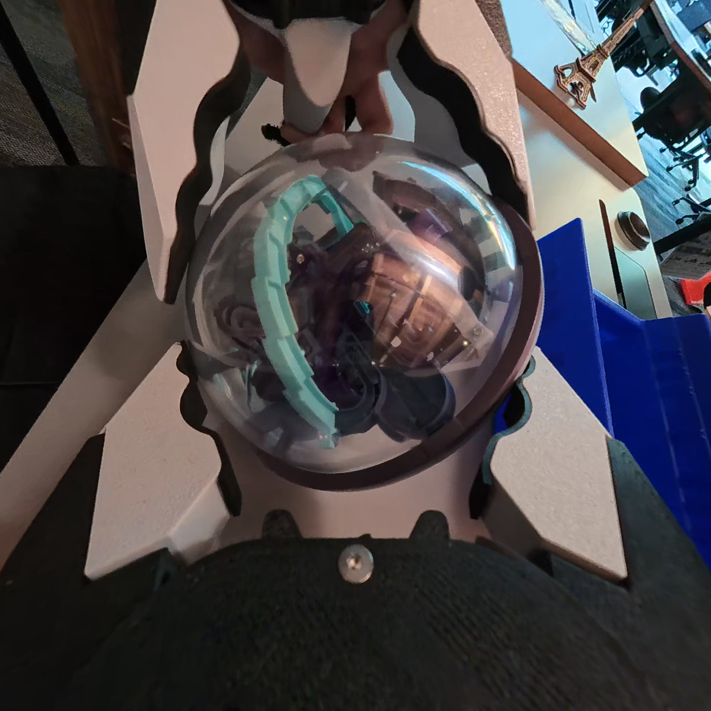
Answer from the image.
1. Work out how far the surface at (328, 314) is from the camera's viewpoint. (in mm)
97mm.
2. Work out how far the surface at (133, 424) is from the camera's viewpoint. (in mm)
80mm.
3. Work out how far the surface at (393, 491) is from the camera's viewpoint. (in mm)
221mm.
4. Work out how far the surface at (504, 154) is from the camera's viewpoint. (in mm)
121mm.
5. Work out how far the surface at (369, 117) is from the camera's viewpoint. (in mm)
166mm.
6. Work out how far the surface at (691, 282) is from the camera's viewpoint. (in mm)
2596mm.
7. What's the range from the camera to the surface at (356, 223), in mm?
99mm.
8. Give an estimate of the distance between the surface at (393, 491) and the surface at (356, 223). (in mm)
192mm.
